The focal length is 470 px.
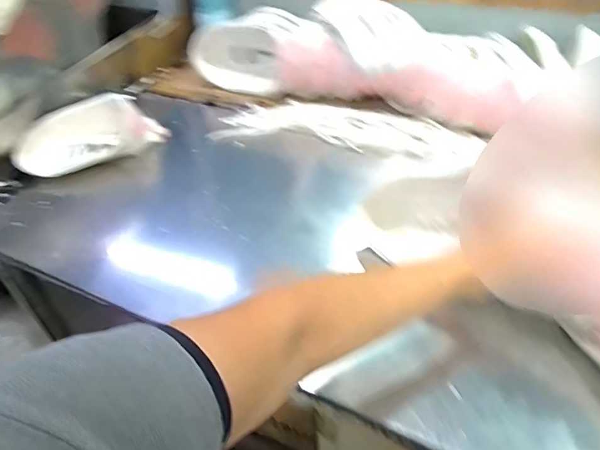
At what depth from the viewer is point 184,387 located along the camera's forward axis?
0.897 feet

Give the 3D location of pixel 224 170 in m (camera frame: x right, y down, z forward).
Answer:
(-0.166, -0.119, 1.033)

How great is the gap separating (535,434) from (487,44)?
1.932 feet

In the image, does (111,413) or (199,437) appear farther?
(199,437)

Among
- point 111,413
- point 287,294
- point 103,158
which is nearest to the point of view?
point 111,413

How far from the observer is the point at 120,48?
0.978m

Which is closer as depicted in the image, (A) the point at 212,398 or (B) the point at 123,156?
(A) the point at 212,398

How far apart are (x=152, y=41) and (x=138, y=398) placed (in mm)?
942

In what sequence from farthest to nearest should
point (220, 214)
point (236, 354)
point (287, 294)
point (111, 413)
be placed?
point (220, 214), point (287, 294), point (236, 354), point (111, 413)

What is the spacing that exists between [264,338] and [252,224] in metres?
0.796

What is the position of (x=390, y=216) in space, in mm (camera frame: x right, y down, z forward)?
(124, -12, 665)

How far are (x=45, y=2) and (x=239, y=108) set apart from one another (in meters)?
0.392

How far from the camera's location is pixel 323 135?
2.826 feet

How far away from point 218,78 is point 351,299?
75.9cm

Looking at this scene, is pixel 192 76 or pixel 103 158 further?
pixel 192 76

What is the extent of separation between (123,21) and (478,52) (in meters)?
0.840

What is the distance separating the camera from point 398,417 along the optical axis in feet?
1.632

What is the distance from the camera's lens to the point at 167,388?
0.265 meters

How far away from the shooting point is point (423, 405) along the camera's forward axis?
0.507m

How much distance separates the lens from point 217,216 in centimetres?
111.9

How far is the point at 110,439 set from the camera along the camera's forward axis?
8.92 inches

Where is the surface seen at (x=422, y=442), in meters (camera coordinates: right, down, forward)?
(0.122, 0.217, 0.484)

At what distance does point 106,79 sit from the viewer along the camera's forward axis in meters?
1.008
